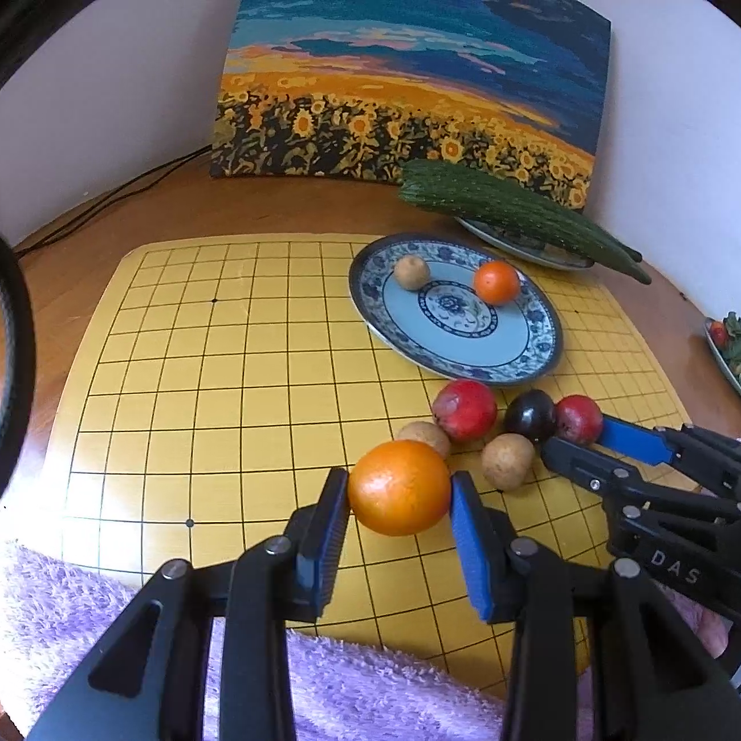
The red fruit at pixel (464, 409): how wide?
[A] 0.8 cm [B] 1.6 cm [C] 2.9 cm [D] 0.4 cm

[C]

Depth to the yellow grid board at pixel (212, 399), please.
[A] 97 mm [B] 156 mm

[B]

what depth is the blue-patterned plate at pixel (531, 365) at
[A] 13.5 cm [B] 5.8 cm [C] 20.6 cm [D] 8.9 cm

[C]

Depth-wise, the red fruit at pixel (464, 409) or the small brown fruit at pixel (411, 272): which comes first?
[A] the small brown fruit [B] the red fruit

[B]

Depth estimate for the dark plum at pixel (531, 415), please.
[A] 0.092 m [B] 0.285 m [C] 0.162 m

[C]

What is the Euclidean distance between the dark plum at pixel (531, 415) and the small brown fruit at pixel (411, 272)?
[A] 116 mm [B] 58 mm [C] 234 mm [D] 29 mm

[A]

